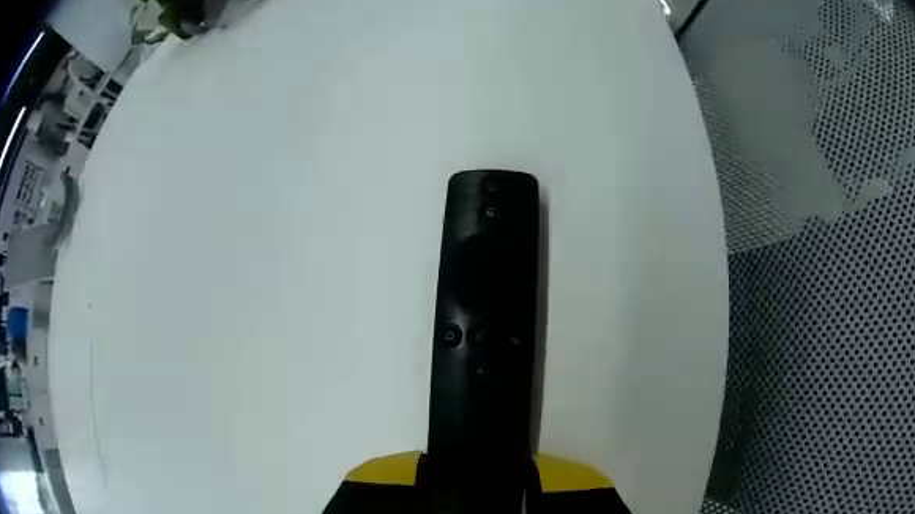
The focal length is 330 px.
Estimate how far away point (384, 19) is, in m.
0.183
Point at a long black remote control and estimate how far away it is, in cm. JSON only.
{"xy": [475, 465], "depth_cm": 10.4}
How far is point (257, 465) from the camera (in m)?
0.135
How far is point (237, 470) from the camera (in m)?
0.136
